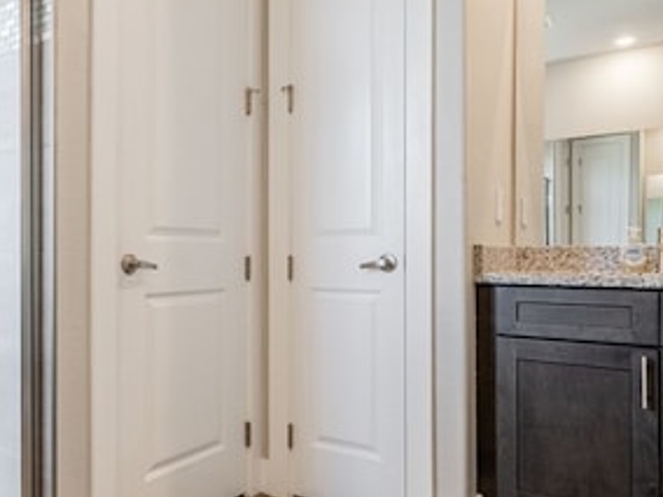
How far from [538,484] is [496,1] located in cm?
168

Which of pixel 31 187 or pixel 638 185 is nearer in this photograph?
pixel 31 187

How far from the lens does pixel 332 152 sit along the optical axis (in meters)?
2.40

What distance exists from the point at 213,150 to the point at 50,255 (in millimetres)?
815

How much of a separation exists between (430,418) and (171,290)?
3.15 ft

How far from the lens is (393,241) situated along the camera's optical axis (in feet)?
7.51

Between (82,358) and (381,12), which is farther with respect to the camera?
(381,12)

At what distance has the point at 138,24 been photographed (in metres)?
1.93

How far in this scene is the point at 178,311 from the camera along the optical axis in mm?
2106

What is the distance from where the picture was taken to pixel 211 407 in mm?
2268

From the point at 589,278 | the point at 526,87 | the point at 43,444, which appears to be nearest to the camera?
the point at 43,444

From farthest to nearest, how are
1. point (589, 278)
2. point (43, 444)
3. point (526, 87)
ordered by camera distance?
point (526, 87) > point (589, 278) > point (43, 444)

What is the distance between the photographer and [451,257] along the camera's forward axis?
86.6 inches

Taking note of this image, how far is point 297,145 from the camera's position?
2470mm

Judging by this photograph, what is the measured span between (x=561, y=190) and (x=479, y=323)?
0.65m

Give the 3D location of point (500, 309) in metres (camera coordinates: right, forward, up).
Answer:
(0.53, 2.27, -0.20)

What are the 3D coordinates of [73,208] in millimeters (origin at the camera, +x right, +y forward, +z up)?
(-726, 1678, 111)

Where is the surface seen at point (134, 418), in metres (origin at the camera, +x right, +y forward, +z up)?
(-0.62, 1.91, -0.53)

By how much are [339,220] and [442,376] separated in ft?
2.12

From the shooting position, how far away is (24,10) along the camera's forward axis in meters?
1.64

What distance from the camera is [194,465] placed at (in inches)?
85.9

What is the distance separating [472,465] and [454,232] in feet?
2.55

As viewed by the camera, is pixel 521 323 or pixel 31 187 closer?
pixel 31 187
